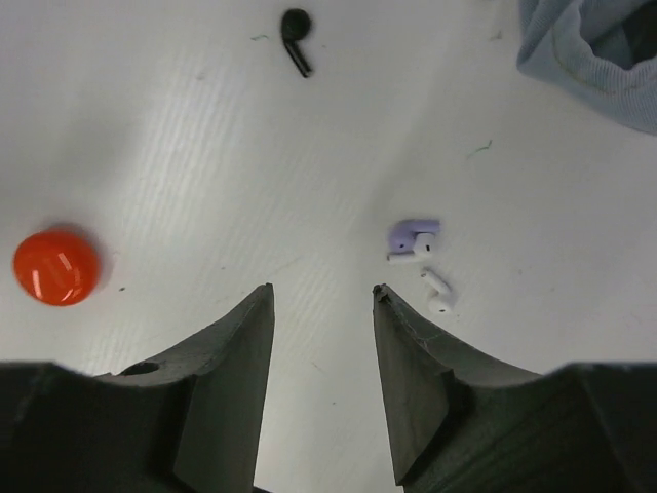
How much space is there between your fingertips and the lilac earbud at [404, 231]? Report lengths in cm. Roughly is fine.
11
Teleop check — nudging the hand 6.1cm forward, would it still be short of the black earbud at [295, 23]? Return a boolean.
true
Should the hand be moved left or right to match up with the black earbud at [295, 23]?
left
